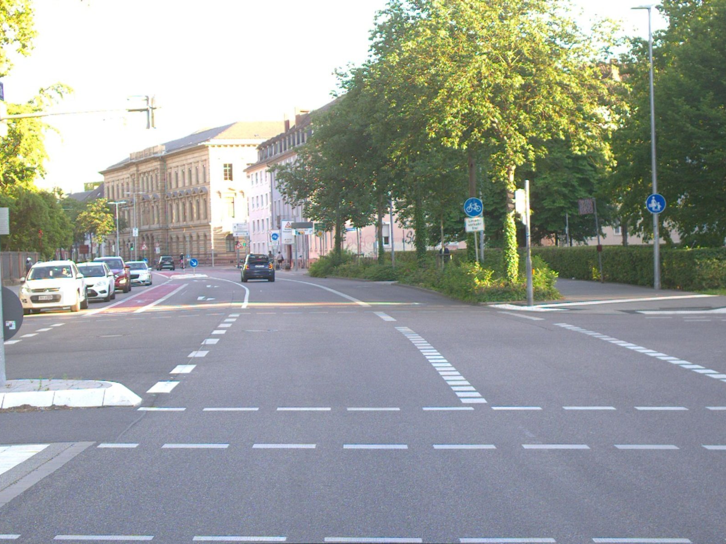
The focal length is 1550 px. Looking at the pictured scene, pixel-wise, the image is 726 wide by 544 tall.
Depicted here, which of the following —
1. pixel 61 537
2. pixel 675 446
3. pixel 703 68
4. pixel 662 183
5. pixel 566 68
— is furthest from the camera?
pixel 662 183

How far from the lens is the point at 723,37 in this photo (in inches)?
1923

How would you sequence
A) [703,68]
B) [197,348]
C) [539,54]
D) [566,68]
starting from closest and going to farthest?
[197,348]
[566,68]
[539,54]
[703,68]

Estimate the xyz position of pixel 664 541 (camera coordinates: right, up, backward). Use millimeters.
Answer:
(1624, -1442, -8391)

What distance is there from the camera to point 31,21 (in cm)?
4071

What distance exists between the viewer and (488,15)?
1628 inches

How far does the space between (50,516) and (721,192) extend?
4013cm

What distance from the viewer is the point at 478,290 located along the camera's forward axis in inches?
1858

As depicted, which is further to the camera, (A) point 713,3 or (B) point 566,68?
(A) point 713,3

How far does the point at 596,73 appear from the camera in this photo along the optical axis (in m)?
42.7

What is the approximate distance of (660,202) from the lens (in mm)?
47497

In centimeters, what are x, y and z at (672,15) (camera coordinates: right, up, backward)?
(1081, 893, -5441)

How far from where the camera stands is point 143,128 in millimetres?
41586

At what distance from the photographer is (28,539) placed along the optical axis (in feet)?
26.8

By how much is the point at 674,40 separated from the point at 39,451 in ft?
152

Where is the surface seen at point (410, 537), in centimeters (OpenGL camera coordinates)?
(25, -141, -833)

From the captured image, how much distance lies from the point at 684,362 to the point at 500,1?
2575 centimetres

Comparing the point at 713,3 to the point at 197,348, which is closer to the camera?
the point at 197,348

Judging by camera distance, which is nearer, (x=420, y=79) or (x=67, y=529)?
(x=67, y=529)

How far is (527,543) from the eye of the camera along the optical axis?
8229mm

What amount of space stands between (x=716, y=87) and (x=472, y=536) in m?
41.1

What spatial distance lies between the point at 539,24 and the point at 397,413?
1082 inches

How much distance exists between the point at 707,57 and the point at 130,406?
35.4 metres
